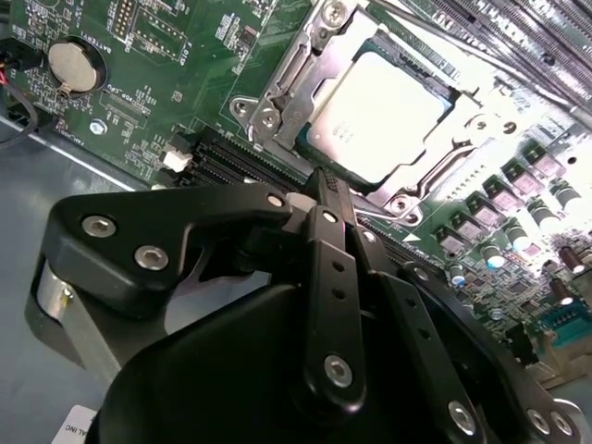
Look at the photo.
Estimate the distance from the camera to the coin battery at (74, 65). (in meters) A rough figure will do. 0.15m
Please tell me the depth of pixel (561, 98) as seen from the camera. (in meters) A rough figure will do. 0.14m
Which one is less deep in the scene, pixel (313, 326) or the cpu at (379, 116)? pixel (313, 326)
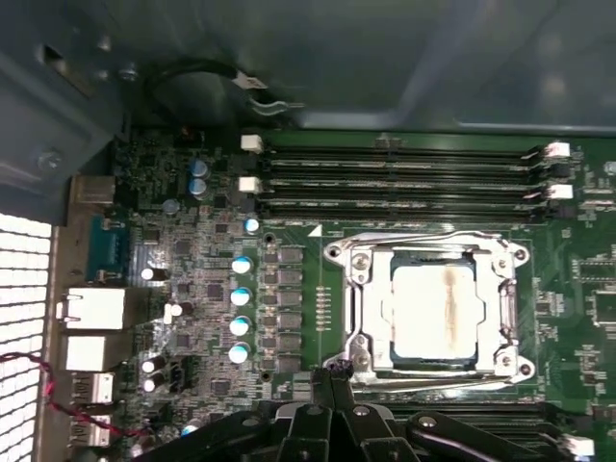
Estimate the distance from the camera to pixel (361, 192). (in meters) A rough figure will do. 0.19m
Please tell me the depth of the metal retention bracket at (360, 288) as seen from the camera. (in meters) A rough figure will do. 0.19m
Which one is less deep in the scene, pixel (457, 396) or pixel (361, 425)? pixel (361, 425)
